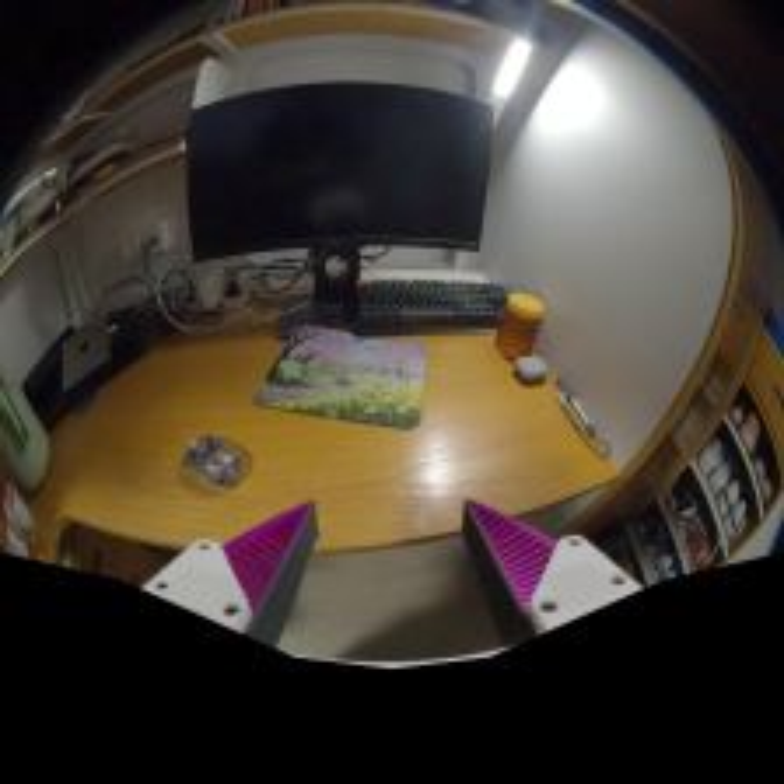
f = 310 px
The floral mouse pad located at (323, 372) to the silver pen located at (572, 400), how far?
0.451m.

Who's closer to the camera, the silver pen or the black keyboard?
The silver pen.

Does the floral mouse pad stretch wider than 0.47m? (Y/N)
N.

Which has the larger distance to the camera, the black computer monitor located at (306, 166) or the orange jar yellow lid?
The orange jar yellow lid.

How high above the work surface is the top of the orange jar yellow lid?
0.116m.

